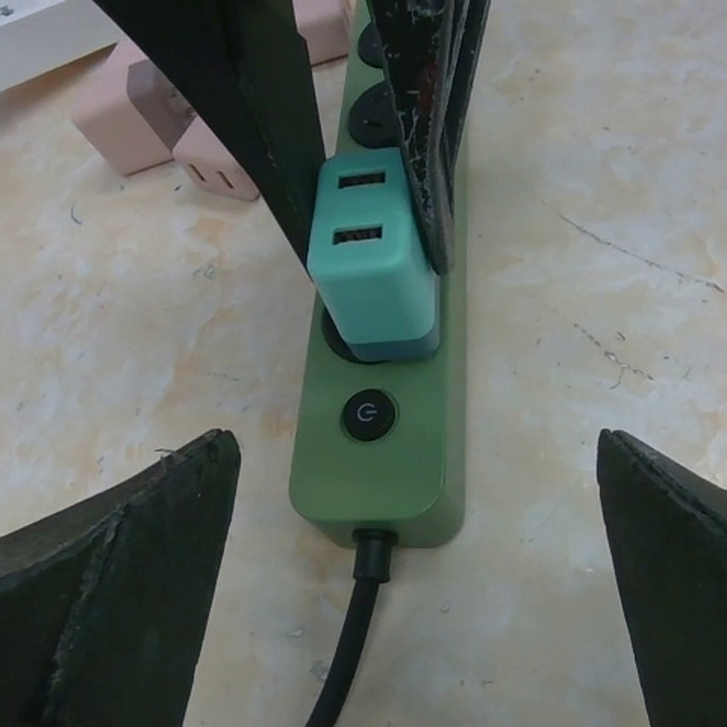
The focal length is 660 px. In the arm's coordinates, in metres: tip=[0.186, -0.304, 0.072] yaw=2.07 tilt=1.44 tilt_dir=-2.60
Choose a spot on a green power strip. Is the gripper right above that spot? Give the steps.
Green power strip: pixel (383, 483)
Going straight down, the gripper lands at: (453, 500)
Offset right in the image ≈ -0.017 m
Offset up in the image ≈ 0.004 m
Image right, in the arm's axes = (cos(yaw), sin(yaw)) = (cos(2.07), sin(2.07)) = (-0.479, 0.878)
Image up, in the arm's axes = (-sin(yaw), cos(yaw)) = (-0.878, -0.479)
Move = offset right · image right + offset up · image up = -0.017 · (-0.479, 0.878) + 0.004 · (-0.878, -0.479) = (0.005, -0.017) m
Target = tip + move = (0.186, -0.304) + (0.005, -0.017) = (0.191, -0.321) m
Distance to move = √(0.005² + (-0.017)²) = 0.018 m
Lined up (within 0.02 m)? 0.018 < 0.02, so yes
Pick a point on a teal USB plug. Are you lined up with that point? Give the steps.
Teal USB plug: pixel (374, 279)
Going straight down, the gripper lands at: (453, 500)
Offset right in the image ≈ -0.004 m
Offset up in the image ≈ 0.036 m
Image right, in the arm's axes = (cos(yaw), sin(yaw)) = (cos(2.07), sin(2.07)) = (-0.479, 0.878)
Image up, in the arm's axes = (-sin(yaw), cos(yaw)) = (-0.878, -0.479)
Move = offset right · image right + offset up · image up = -0.004 · (-0.479, 0.878) + 0.036 · (-0.878, -0.479) = (-0.030, -0.021) m
Target = tip + move = (0.186, -0.304) + (-0.030, -0.021) = (0.156, -0.325) m
Distance to move = √((-0.030)² + (-0.021)²) = 0.037 m
Lined up (within 0.02 m)? 0.037 ≥ 0.02, so no
